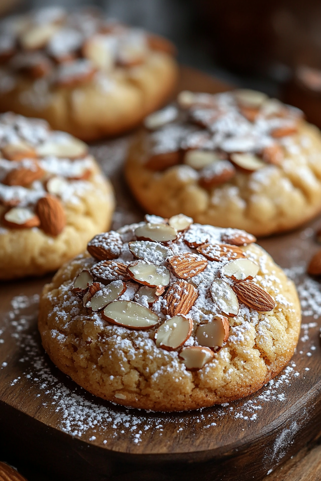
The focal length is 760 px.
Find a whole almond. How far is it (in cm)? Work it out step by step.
Location: (253, 296)
Edges: (234, 285), (274, 307)
Size in pixels = √((274 - 234)² + (307 - 285)²) = 46 px
Physical size ≈ 1.6 cm
Distance = focal length × physical size / size in pixels = 760 × 1.6 / 46 = 26.4 cm
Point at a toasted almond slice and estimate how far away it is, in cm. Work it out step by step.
Location: (129, 315)
Edges: (102, 310), (158, 321)
Size in pixels = √((158 - 102)² + (321 - 310)²) = 57 px
Physical size ≈ 1.9 cm
Distance = focal length × physical size / size in pixels = 760 × 1.9 / 57 = 25.3 cm
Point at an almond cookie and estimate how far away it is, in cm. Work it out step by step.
Location: (171, 316)
Edges: (40, 318), (300, 314)
Size in pixels = √((300 - 40)² + (318 - 314)²) = 260 px
Physical size ≈ 8.9 cm
Distance = focal length × physical size / size in pixels = 760 × 8.9 / 260 = 26.0 cm
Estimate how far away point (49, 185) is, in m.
0.31
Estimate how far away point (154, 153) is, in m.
0.34
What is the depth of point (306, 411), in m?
0.26
